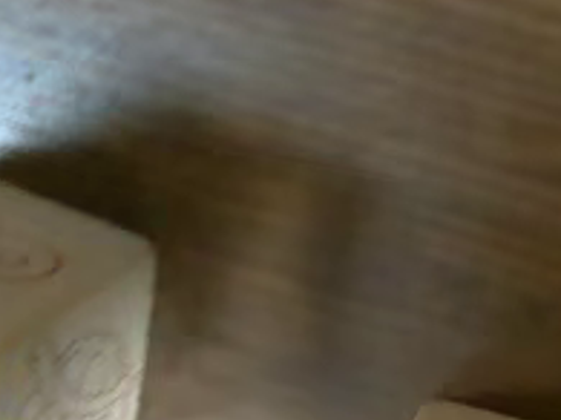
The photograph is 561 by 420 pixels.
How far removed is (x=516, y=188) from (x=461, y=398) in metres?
0.026

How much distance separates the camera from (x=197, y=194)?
111 millimetres

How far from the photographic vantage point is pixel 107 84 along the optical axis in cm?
11.2

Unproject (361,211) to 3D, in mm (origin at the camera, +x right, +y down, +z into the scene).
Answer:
(9, 0, 103)

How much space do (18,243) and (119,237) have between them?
1.2 cm

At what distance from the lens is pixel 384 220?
0.334 ft

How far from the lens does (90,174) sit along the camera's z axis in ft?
0.384

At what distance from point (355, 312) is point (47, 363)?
3.4 centimetres

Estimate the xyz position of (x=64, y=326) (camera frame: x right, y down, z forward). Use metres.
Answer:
(-0.022, 0.012, 0.100)

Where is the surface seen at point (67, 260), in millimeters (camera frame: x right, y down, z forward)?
(-23, 6, 107)

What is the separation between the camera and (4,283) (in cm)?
10.1

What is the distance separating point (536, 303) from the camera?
9.7 centimetres

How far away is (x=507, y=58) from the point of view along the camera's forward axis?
0.091 m

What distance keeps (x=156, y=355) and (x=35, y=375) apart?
0.99 inches

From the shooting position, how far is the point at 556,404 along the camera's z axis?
3.92 inches

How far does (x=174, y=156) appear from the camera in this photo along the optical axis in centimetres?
11.1

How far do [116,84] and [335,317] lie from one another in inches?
1.44

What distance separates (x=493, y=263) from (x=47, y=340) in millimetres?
47
